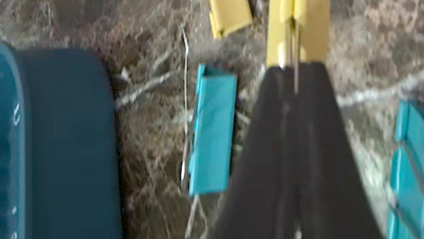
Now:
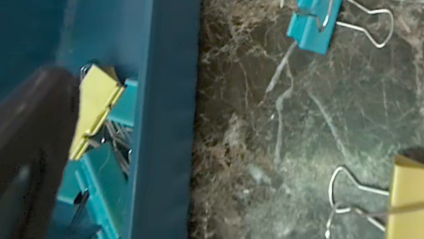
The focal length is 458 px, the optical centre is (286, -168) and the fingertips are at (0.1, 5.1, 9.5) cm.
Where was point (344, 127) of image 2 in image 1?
out of view
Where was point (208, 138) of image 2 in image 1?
out of view
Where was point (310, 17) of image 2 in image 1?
[200, 148]
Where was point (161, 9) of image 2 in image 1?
[39, 182]
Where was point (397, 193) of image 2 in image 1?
out of view
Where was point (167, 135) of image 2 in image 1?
out of view
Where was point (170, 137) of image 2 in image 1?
out of view
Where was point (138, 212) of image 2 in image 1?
out of view
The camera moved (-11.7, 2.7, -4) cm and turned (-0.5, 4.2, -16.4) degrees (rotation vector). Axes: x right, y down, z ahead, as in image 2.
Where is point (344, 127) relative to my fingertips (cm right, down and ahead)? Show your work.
Same point in image 1: out of view, so can't triangulate
Depth ≈ 25.6 cm
Right of the camera ≈ 3.2 cm
Down from the camera ≈ 15.4 cm
Offset = (right, down, depth) - fingertips = (3.2, 15.4, 25.6) - (0.1, 5.1, 9.5) = (3.1, 10.3, 16.1) cm
Between the fingers? no
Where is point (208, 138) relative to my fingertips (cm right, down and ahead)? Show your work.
Same point in image 1: out of view, so can't triangulate
Depth ≈ 29.3 cm
Right of the camera ≈ -5.0 cm
Down from the camera ≈ 18.3 cm
Offset = (right, down, depth) - fingertips = (-5.0, 18.3, 29.3) - (0.1, 5.1, 9.5) = (-5.1, 13.2, 19.8) cm
Between the fingers? no
